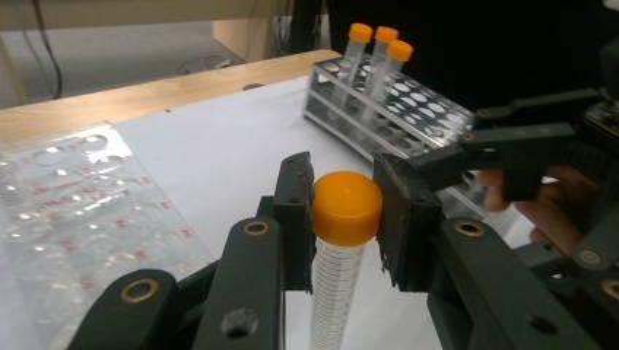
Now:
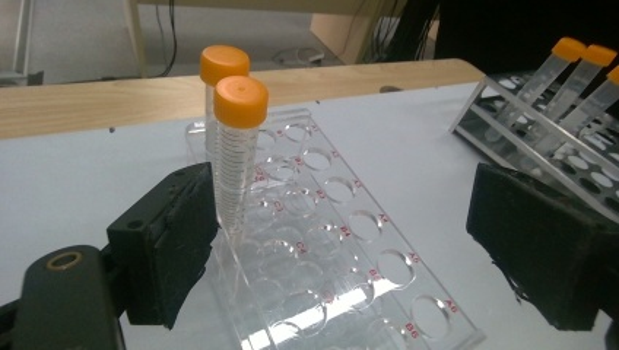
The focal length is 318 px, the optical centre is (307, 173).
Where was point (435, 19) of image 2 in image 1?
[324, 13]
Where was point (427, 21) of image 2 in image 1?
[317, 15]
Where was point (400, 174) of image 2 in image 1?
[247, 164]
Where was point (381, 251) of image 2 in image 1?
[157, 234]
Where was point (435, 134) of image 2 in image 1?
[287, 122]
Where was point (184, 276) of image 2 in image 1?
on the gripper
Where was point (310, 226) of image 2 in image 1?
[85, 226]
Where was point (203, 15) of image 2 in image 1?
[92, 35]
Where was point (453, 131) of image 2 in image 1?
[304, 116]
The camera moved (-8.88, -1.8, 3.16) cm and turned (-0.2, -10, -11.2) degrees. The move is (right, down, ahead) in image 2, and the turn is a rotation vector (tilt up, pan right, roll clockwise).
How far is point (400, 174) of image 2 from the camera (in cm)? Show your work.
Same point in image 1: (247, 164)
Lens distortion: small
Without the rotation = (247, 164) rotated by (0.2, 10, 11.2) degrees = (306, 157)
Shift in x = 306 - 400 = -94 px
Pixels from centre = 306 - 307 = -1 px
Depth = (focal length × move right - pixels from centre × move ahead) / shift = (318 × (-8.88) - (-1) × 3.16) / (-94) = (-2823.84 - (-3.16)) / (-94) = -2820.68 / (-94) = 30.0 cm
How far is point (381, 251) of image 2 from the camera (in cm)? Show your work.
Same point in image 1: (157, 234)
Lens distortion: small
Without the rotation = (157, 234) rotated by (0.2, 10, 11.2) degrees = (212, 206)
Shift in x = 212 - 381 = -169 px
Pixels from centre = 212 - 307 = -95 px
Depth = (focal length × move right - pixels from centre × move ahead) / shift = (318 × (-8.88) - (-95) × 3.16) / (-169) = (-2823.84 - (-300.2)) / (-169) = -2523.64 / (-169) = 14.9 cm
